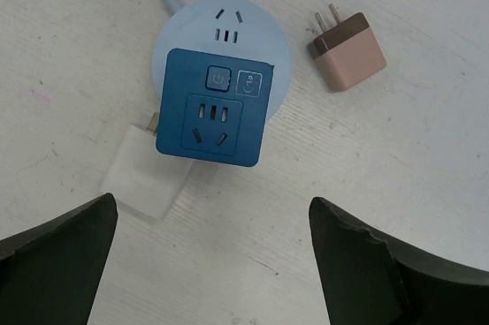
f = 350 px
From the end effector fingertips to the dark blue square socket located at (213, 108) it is 0.065 meters.
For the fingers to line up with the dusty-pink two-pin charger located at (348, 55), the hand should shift 0.093 meters right.
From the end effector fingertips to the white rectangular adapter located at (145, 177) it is 0.116 meters.
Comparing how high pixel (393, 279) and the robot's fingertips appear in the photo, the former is lower.
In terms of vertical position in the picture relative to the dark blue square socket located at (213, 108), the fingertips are further down.
